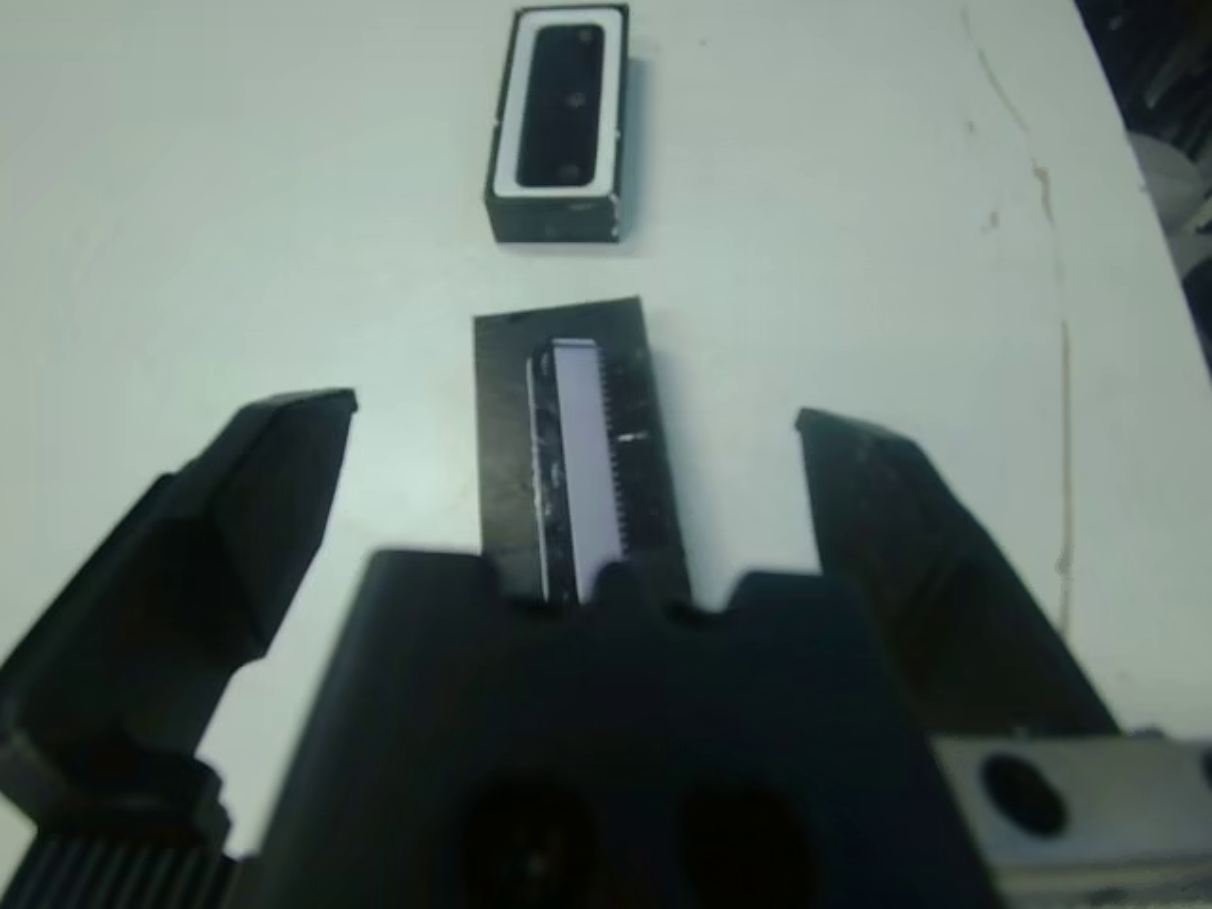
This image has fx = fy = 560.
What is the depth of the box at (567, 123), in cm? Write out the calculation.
Real span ≈ 4.8 cm
Edge pixels: (497, 121), (622, 126)
Span in pixels = sqrt((622 - 497)^2 + (126 - 121)^2) = 125 px
Depth = focal length * real span / span in pixels = 560 * 4.8 / 125 = 21.5 cm
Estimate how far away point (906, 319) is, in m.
0.192
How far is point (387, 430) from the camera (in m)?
0.195
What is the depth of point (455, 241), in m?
0.222
